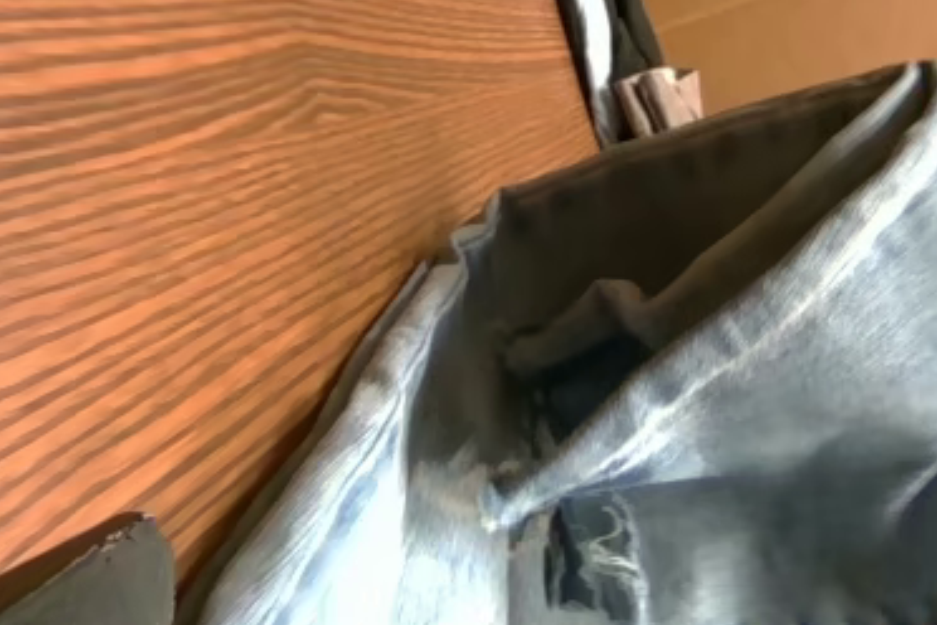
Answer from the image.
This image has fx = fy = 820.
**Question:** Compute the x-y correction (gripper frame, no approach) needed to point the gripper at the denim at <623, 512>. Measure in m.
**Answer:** Right: 0.019 m and down: 0.100 m

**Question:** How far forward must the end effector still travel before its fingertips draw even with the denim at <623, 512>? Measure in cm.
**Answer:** 11.7 cm

